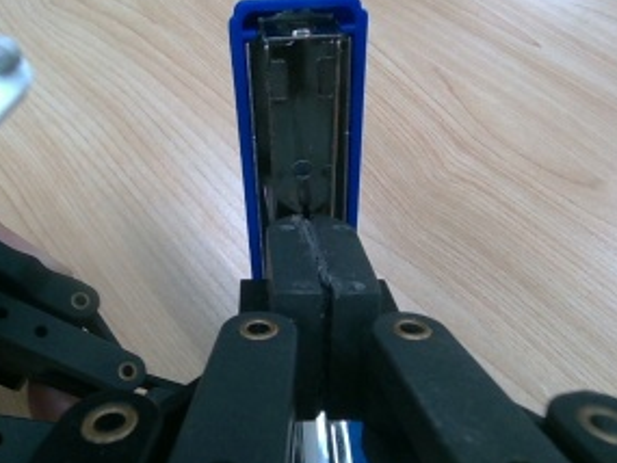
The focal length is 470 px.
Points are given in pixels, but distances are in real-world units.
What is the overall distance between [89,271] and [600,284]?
0.208 m

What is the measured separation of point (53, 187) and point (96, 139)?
0.032 metres

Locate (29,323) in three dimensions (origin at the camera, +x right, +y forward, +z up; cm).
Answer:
(-6.7, 10.7, -2.2)

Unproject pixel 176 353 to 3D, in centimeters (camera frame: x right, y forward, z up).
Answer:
(-5.0, 17.4, -4.6)

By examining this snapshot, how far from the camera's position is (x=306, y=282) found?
8.1 cm

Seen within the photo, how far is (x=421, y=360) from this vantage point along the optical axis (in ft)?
0.217

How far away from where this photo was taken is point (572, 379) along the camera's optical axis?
17.7 centimetres

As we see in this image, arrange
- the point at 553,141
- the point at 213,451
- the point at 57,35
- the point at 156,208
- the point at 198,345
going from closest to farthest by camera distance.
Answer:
the point at 213,451
the point at 198,345
the point at 156,208
the point at 553,141
the point at 57,35

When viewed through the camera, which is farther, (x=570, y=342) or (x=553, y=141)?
(x=553, y=141)

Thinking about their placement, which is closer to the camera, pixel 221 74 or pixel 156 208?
pixel 156 208

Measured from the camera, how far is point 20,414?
161mm

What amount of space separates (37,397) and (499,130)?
222 mm

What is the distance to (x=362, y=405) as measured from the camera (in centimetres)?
8.0

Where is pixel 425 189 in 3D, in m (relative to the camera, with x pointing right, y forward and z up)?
(0.052, 0.217, 0.019)

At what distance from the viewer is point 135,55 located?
0.839ft

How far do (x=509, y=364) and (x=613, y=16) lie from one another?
0.226m

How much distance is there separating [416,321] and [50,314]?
0.290 ft

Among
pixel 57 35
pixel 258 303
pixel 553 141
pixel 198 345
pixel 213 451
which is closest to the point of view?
pixel 213 451

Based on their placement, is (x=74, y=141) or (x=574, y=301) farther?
(x=74, y=141)

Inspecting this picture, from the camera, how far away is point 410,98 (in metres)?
0.245

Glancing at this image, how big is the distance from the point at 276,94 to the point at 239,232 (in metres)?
0.112

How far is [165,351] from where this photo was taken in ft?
0.572

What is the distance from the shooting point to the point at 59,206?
20.4cm
